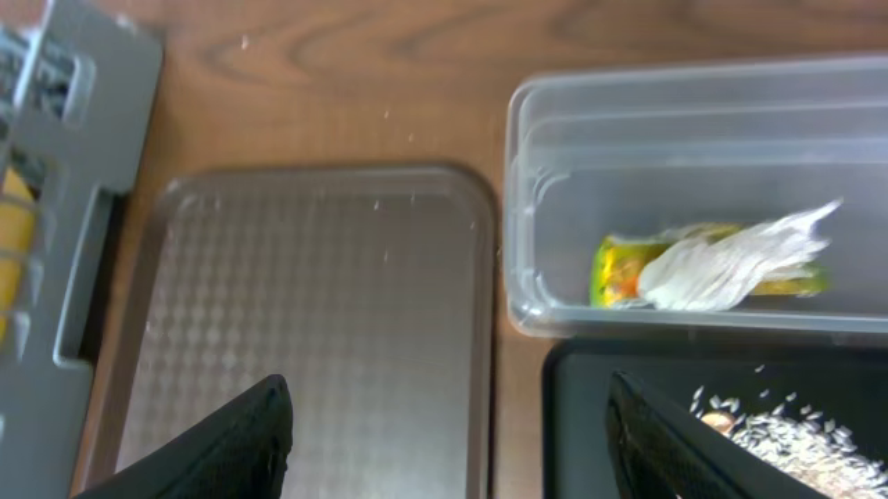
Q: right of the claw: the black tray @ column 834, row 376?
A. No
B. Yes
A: B
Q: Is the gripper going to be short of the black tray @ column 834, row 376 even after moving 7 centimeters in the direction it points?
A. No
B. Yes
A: B
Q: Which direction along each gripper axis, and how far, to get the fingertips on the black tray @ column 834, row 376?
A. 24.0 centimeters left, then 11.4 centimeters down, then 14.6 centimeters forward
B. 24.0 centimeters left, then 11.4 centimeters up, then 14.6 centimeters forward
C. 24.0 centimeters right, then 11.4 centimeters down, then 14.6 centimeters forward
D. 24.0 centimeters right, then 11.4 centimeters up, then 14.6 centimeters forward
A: C
